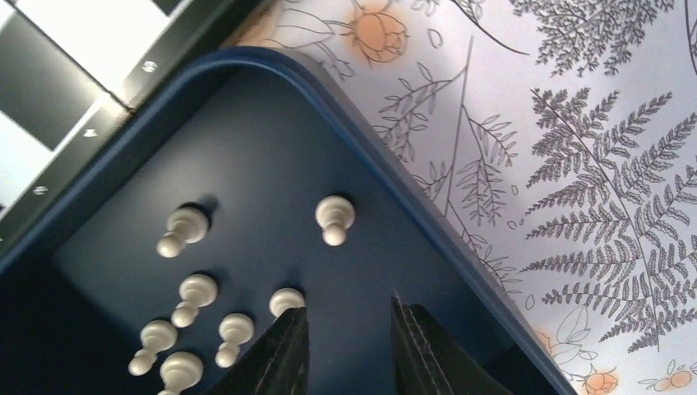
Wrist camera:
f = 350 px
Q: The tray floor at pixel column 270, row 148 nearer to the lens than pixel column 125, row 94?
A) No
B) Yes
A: A
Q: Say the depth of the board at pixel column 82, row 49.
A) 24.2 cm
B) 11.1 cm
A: B
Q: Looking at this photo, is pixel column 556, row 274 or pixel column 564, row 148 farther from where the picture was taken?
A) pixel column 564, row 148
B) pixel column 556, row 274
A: B
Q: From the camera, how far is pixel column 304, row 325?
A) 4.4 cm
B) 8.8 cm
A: B
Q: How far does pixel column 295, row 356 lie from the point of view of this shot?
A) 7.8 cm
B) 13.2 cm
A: A
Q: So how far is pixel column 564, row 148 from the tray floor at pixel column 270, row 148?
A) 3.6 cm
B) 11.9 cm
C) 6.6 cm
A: B
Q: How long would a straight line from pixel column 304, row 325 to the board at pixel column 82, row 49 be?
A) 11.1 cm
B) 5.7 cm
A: A
